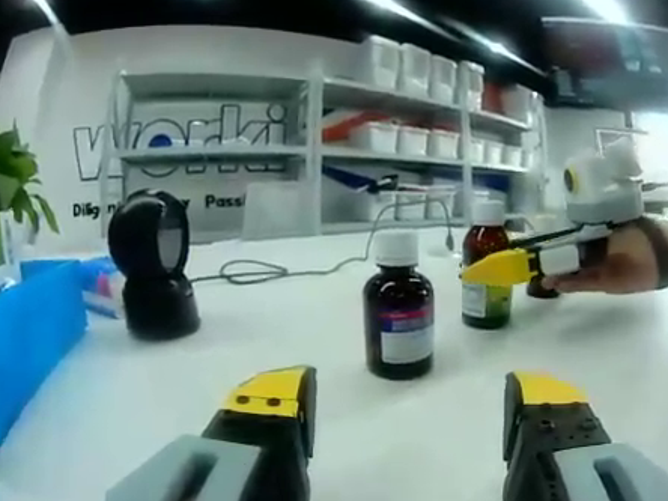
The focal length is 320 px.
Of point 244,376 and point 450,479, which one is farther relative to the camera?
point 244,376

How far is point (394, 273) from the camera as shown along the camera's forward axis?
0.714 feet

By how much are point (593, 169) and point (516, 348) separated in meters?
0.171

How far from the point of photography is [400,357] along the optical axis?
0.694ft

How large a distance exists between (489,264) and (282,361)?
0.615 feet

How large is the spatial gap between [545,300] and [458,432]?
0.878 feet

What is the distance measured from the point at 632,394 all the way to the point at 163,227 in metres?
0.421

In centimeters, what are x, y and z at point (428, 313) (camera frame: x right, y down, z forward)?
(6.5, 4.5, 21.3)

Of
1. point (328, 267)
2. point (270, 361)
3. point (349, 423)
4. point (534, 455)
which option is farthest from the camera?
point (328, 267)

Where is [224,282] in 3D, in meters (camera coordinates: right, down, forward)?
(-0.197, 0.055, 0.547)

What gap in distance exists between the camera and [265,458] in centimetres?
6.6

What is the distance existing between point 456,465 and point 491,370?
0.340ft

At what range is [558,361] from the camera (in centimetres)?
19.4

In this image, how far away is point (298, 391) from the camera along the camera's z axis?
0.097 meters

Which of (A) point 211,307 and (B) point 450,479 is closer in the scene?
(B) point 450,479

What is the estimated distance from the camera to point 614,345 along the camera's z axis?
188 millimetres

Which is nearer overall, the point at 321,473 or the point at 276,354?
the point at 321,473

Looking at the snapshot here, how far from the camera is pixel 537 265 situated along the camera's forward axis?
0.211 m

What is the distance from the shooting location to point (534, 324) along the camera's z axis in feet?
0.891

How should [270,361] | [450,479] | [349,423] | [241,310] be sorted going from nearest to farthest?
[450,479], [349,423], [270,361], [241,310]

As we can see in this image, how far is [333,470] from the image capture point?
0.441ft

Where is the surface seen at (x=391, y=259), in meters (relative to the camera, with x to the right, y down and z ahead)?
(0.040, 0.006, 0.217)

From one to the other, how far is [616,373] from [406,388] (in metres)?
0.162
